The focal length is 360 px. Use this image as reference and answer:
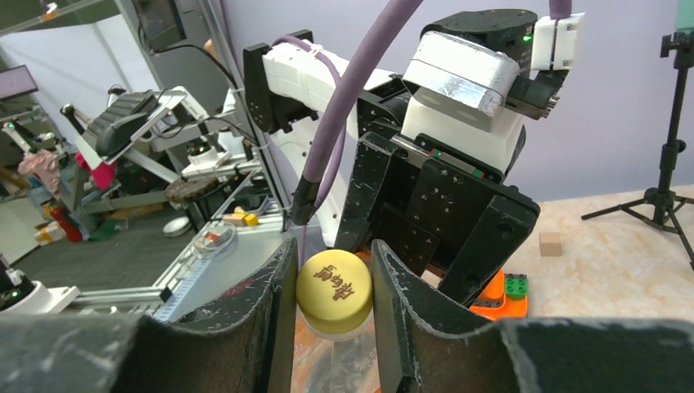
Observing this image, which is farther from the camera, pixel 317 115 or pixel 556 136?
pixel 556 136

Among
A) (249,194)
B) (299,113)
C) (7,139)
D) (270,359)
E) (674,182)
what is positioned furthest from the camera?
(7,139)

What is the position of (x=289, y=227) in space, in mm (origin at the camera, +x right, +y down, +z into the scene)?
(-152, 74, 930)

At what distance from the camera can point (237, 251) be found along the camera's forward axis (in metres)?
0.89

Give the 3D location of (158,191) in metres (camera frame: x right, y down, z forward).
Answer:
(-1.661, -0.068, 3.094)

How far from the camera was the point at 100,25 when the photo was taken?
3021 millimetres

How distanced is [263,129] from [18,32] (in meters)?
3.59

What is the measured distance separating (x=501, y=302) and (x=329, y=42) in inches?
22.55

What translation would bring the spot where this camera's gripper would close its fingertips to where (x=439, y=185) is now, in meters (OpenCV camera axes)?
(0.053, -0.028, 0.040)

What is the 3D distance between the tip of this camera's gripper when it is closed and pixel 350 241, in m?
0.06

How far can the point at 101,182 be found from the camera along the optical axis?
250.9 cm

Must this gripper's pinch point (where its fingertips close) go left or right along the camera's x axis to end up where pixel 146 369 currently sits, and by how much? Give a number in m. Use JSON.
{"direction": "left", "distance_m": 0.017}

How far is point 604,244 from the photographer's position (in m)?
0.60

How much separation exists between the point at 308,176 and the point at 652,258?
2.071ft

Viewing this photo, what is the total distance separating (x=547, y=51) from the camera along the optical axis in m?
0.14

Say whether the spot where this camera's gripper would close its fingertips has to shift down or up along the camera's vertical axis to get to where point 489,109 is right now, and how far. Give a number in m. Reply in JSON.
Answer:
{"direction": "up", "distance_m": 0.055}

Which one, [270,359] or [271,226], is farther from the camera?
[271,226]

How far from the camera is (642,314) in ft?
1.56

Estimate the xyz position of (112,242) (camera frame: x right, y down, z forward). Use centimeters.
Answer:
(-207.3, 38.7, 309.6)

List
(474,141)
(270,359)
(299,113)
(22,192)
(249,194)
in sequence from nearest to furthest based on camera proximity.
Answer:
(270,359), (474,141), (299,113), (249,194), (22,192)

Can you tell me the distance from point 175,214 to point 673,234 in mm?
3396

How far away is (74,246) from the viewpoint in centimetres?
325.7

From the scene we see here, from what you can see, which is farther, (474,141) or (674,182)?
(674,182)

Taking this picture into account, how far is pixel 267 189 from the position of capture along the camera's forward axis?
117.6 centimetres

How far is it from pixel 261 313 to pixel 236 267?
0.81 metres

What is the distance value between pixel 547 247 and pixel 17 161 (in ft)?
12.68

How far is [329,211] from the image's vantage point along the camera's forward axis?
1.740 feet
